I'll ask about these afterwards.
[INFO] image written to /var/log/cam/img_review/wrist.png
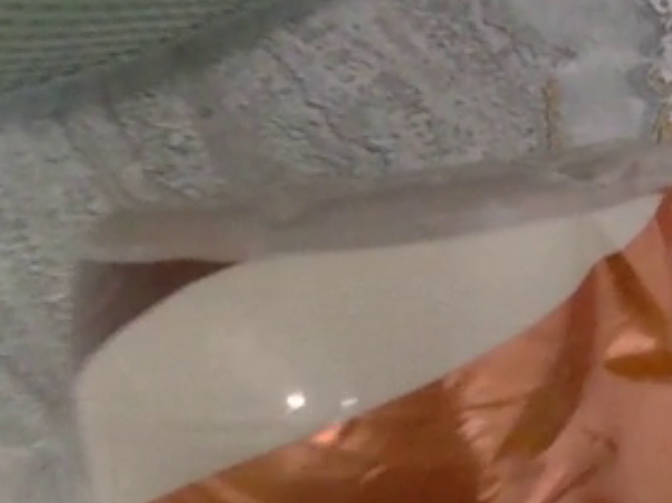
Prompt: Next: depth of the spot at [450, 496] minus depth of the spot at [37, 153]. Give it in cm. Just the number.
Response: -6.7

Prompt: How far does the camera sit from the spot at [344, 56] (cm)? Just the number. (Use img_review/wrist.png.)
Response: 12.6

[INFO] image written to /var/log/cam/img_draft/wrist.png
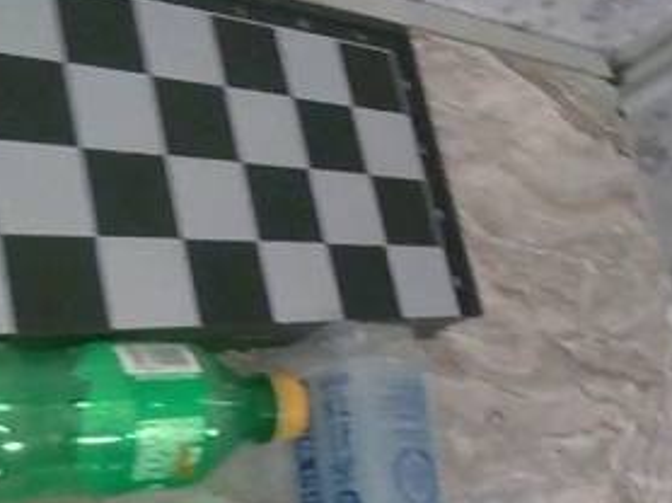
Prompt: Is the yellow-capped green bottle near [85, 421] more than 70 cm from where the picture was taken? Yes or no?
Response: no

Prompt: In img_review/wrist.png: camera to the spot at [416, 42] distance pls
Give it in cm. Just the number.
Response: 12.6

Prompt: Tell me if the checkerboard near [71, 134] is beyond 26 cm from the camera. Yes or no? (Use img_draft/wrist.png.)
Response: yes

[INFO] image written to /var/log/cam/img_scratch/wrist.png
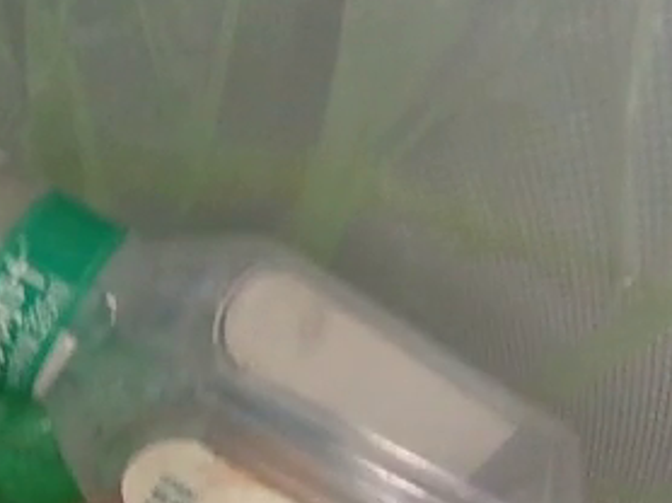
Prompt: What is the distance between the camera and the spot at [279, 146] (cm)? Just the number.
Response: 24.7

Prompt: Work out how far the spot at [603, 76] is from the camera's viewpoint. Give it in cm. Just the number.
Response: 19.9

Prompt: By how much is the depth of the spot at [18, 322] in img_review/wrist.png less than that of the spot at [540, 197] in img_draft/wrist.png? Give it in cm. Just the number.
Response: 53.9

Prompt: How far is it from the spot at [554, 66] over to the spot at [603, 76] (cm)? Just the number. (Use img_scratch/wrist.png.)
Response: 1.1

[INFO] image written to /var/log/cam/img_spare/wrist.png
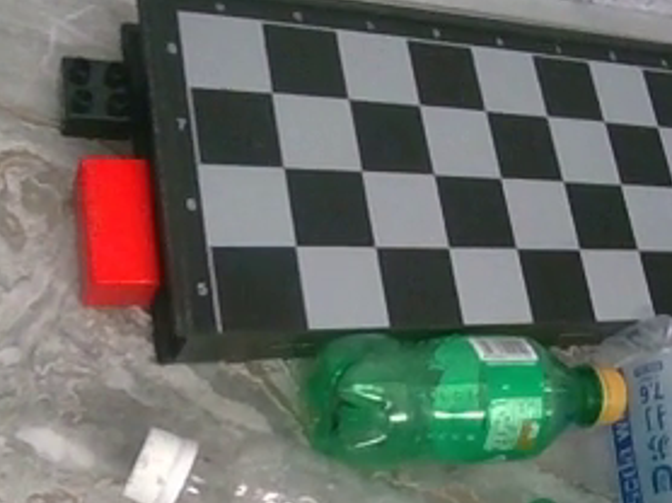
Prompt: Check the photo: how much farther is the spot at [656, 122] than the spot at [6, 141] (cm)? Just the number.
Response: 10.9

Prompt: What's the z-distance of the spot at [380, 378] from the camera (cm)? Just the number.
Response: 40.8

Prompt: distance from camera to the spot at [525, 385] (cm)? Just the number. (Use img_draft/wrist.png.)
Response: 58.3

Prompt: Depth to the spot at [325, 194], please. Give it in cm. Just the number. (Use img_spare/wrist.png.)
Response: 45.3

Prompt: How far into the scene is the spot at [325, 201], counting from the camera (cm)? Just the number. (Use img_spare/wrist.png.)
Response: 45.1

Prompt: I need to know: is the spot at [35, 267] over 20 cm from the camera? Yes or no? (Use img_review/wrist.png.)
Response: no

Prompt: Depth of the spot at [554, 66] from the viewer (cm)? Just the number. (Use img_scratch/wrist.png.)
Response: 20.4

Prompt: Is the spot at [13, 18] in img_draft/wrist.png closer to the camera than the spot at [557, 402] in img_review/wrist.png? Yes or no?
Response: no

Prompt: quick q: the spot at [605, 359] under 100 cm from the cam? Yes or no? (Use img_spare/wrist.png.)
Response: yes

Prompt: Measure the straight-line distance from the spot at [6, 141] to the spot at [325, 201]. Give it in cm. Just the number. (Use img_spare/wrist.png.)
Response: 14.8

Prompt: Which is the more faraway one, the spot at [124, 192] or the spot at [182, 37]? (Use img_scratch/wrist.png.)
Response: spot at [124, 192]

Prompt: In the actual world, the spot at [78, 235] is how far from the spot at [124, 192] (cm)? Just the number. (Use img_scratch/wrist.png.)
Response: 6.9

